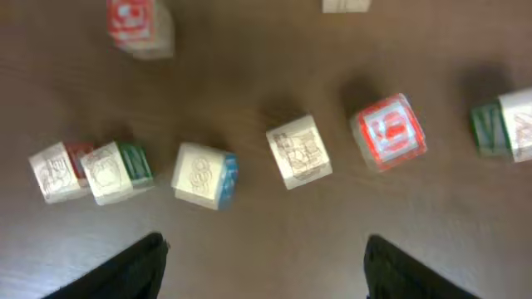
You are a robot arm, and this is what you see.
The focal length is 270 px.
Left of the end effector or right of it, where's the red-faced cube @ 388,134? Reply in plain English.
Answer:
From the hand's current position, the red-faced cube @ 388,134 is to the right.
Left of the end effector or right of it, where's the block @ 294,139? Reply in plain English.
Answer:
From the hand's current position, the block @ 294,139 is to the right.
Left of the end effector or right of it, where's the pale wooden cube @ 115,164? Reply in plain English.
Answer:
From the hand's current position, the pale wooden cube @ 115,164 is to the left.
